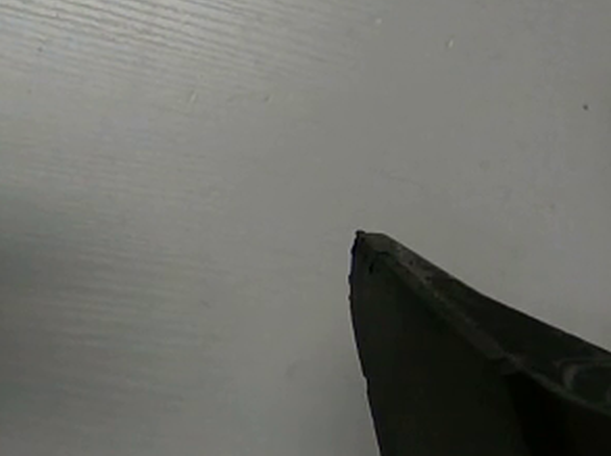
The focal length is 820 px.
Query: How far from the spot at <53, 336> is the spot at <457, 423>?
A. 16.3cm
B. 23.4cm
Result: B
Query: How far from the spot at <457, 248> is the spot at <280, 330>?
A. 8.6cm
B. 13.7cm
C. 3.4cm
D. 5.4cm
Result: A
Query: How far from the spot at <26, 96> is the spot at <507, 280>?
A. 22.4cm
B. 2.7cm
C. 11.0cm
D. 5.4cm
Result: A
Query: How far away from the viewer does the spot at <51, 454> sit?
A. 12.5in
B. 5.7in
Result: A
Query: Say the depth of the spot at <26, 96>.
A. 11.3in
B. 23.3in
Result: A
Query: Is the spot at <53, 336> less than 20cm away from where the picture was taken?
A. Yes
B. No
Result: B
